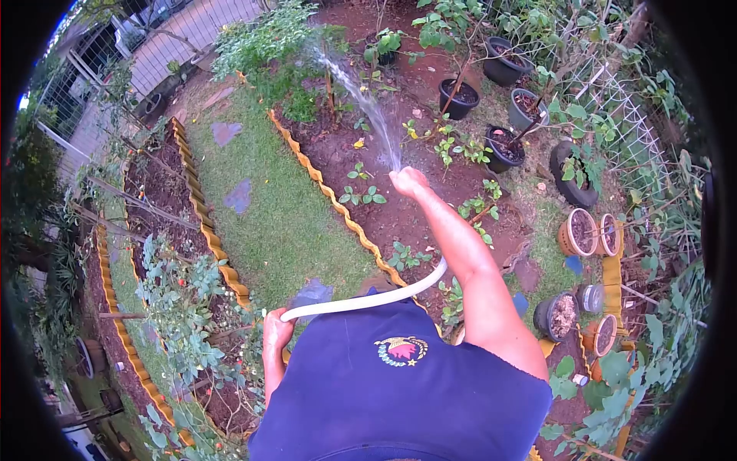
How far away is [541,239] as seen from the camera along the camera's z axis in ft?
5.109

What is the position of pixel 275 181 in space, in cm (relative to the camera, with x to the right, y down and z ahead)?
(-62.1, -33.0, 164.3)

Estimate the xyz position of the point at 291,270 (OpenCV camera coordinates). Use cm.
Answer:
(-45.6, 29.7, 150.1)

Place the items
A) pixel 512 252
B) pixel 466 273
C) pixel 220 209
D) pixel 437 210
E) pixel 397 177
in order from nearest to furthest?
pixel 466 273, pixel 437 210, pixel 397 177, pixel 512 252, pixel 220 209

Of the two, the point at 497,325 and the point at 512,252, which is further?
the point at 512,252

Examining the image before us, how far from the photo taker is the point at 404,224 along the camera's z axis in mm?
1521

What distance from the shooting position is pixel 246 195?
5.349 ft

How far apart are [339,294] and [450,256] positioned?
3.720ft

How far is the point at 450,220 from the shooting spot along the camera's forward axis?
440mm

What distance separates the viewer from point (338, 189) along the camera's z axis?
5.092ft

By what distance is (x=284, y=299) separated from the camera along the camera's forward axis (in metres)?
1.442

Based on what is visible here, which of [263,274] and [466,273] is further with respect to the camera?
[263,274]

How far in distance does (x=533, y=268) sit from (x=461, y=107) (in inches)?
59.91

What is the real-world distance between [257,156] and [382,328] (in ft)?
5.818

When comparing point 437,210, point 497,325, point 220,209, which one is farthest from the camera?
point 220,209

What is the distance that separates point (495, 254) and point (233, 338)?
1915 millimetres

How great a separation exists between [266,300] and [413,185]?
133.2 centimetres

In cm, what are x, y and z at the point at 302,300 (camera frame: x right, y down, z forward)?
(-38.0, 48.7, 145.9)

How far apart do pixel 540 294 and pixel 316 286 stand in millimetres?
1742

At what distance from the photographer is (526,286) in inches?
57.20

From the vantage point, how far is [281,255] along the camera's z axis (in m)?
1.536

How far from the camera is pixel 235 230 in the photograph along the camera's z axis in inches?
61.40

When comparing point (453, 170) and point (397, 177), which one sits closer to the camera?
point (397, 177)
